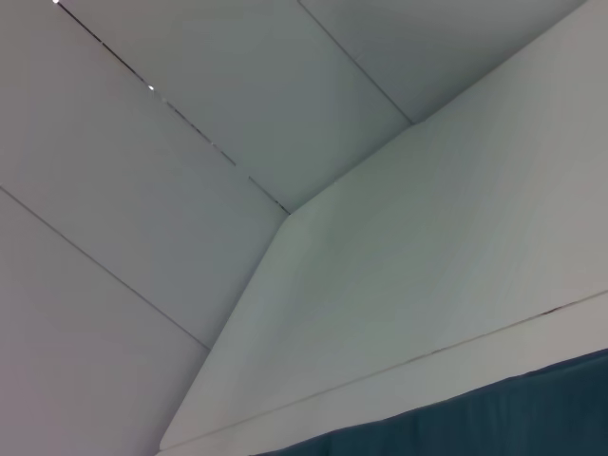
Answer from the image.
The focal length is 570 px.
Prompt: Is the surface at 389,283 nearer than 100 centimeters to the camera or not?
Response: Yes

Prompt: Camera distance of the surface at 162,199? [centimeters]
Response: Approx. 111.4 centimeters

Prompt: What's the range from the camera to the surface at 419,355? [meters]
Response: Approx. 0.529 meters

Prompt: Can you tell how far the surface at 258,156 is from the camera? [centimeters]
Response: Approx. 121.1 centimeters

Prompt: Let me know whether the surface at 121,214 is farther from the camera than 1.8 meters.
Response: No

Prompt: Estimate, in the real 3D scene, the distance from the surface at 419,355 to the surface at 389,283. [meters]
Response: Approx. 0.160 meters

